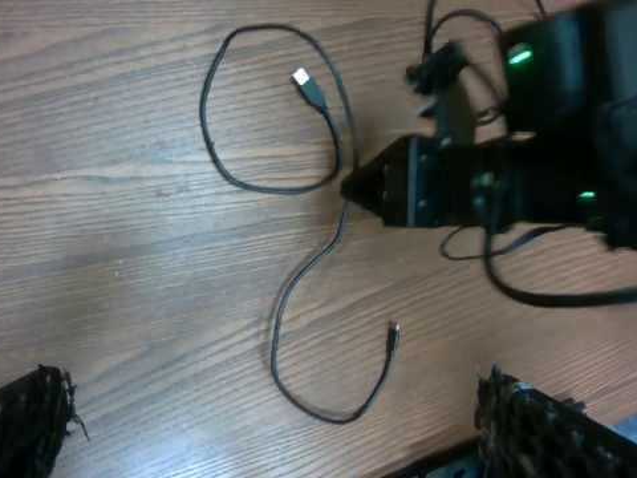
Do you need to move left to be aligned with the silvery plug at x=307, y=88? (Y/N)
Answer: N
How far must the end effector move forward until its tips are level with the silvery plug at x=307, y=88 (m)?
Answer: 0.385 metres
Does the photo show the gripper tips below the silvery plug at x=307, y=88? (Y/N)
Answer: Y
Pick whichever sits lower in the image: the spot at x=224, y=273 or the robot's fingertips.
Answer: the robot's fingertips
